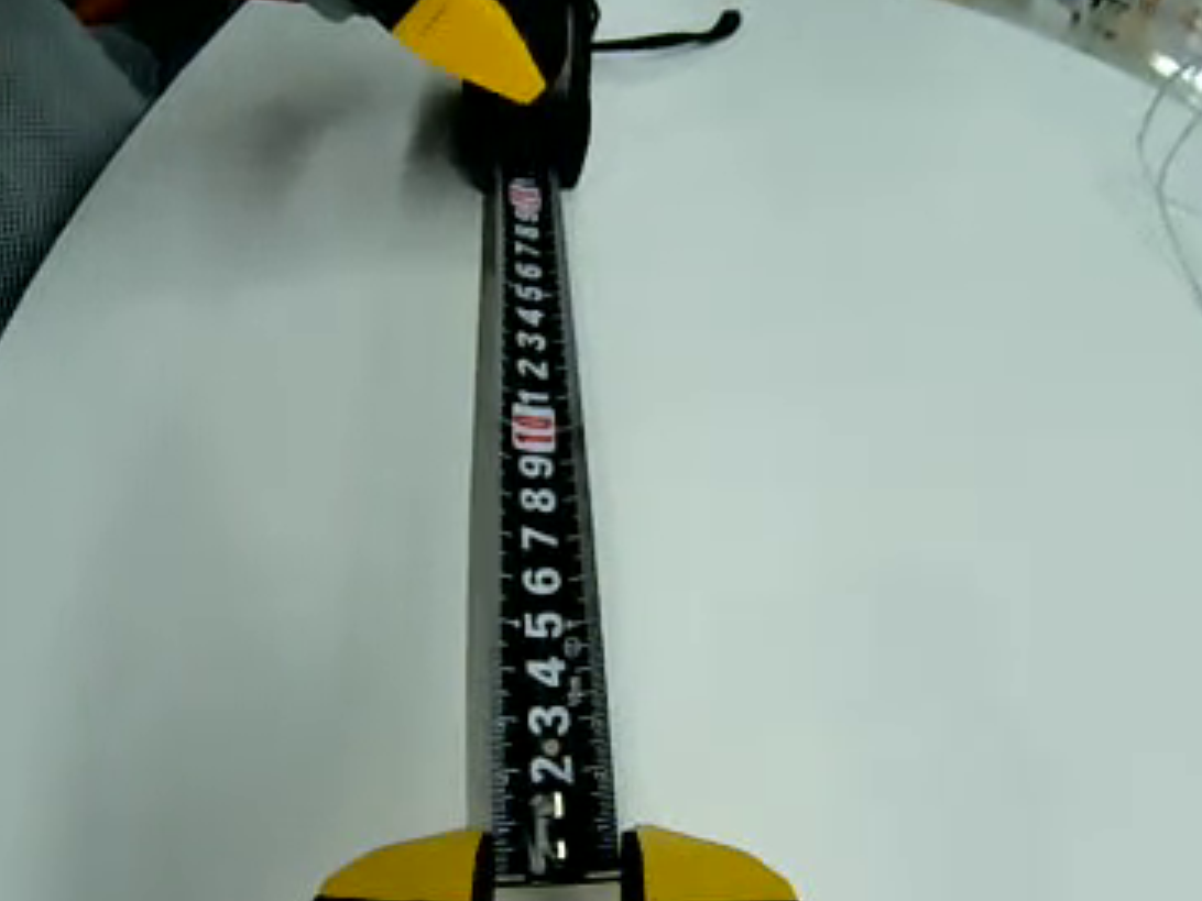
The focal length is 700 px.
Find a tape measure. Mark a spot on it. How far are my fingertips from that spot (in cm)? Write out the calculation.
Where the fingertips would meet: at (583, 802), depth ≈ 12.5 cm
Tape measure: at (546, 773), depth ≈ 11.9 cm
Forward = object depth − fingertip depth = 11.9 − 12.5 = -0.6 cm
Right of the fingertips ≈ -0.7 cm
Down from the fingertips ≈ -0.9 cm
Distance = √(forward² + right² + down²) = √((-0.6)² + (-0.7)² + (-0.9)²) = 1.3 cm
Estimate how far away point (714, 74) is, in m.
0.298
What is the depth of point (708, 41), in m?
0.321
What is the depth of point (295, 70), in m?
0.296
